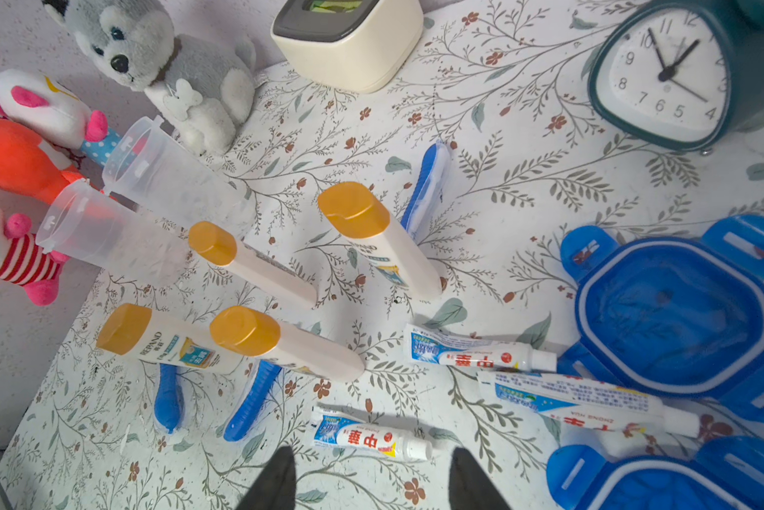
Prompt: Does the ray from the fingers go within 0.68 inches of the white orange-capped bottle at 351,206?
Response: no

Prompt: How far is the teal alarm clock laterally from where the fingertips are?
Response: right: 7.0 inches

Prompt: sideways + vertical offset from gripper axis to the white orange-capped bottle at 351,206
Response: left: 0.5 inches / up: 1.5 inches

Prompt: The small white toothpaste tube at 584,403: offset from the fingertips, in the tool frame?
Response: right: 4.6 inches / down: 2.1 inches / forward: 3.0 inches

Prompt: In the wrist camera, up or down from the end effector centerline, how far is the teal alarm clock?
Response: up: 4.2 inches

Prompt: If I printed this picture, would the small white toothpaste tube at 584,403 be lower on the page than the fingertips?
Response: no

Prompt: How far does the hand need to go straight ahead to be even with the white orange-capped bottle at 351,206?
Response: 4.5 inches

